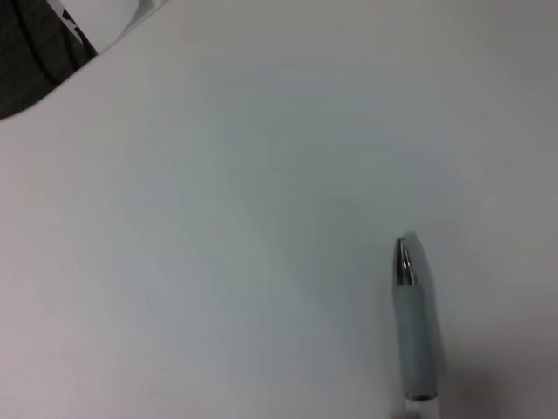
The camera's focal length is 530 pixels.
camera-to-pen located at (414,323) distance = 18 centimetres
far object the spot at (1,17) vs the spot at (421,278) = The spot at (1,17)
the spot at (146,210) camera distance = 20 centimetres
